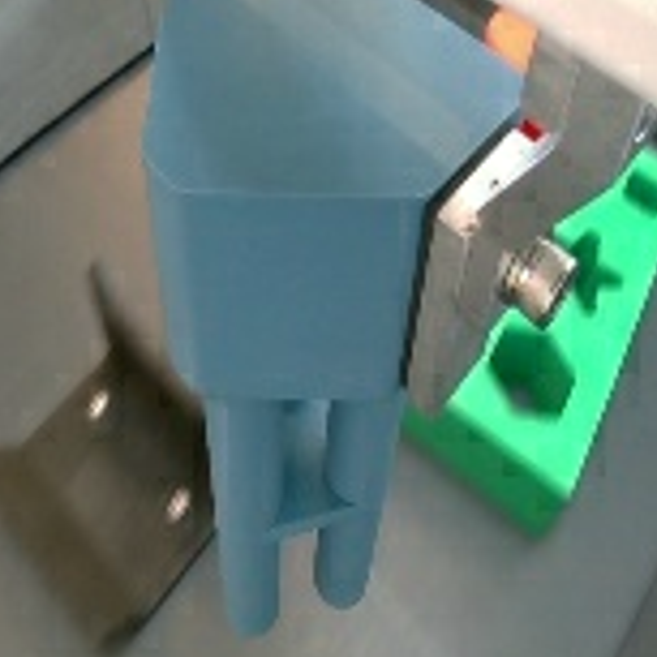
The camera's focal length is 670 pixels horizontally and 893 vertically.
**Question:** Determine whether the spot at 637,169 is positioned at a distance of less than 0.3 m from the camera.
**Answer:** no

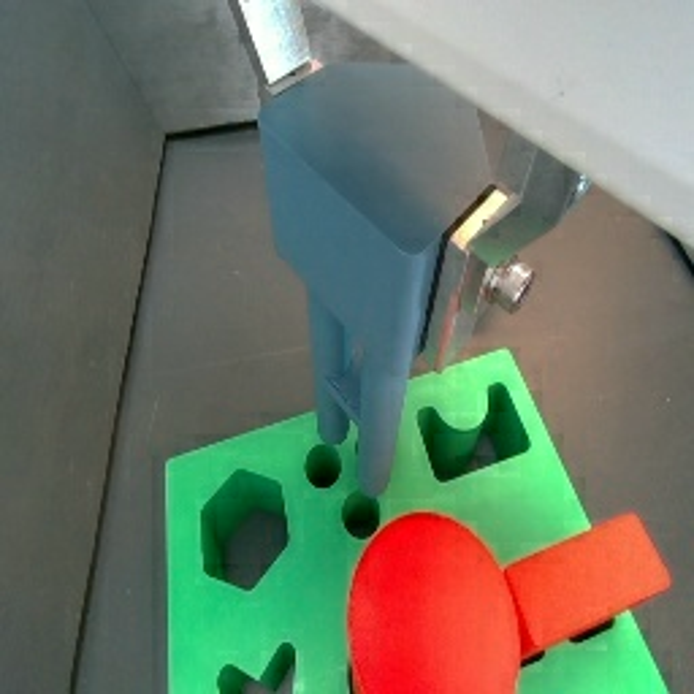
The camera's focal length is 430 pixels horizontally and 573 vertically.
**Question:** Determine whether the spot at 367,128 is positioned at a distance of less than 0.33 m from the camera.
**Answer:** yes

